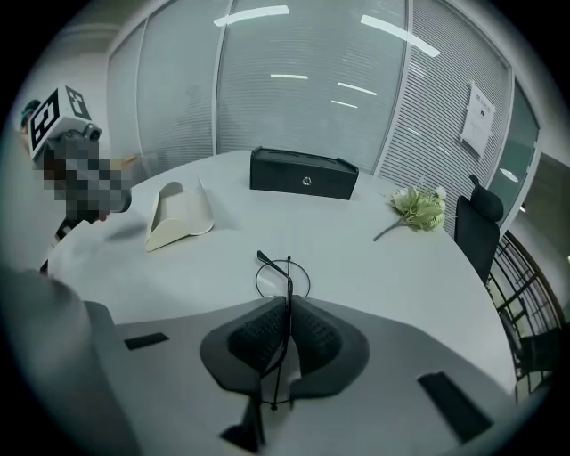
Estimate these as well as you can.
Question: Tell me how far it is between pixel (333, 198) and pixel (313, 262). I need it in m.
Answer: 0.218 m

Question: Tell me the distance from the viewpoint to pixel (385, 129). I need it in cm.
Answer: 58.5 cm

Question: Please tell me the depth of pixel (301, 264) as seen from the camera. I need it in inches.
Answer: 6.1 in

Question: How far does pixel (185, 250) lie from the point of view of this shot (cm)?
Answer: 14.4 cm

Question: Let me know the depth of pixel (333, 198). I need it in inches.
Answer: 12.7 in

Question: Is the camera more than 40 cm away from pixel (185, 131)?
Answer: yes

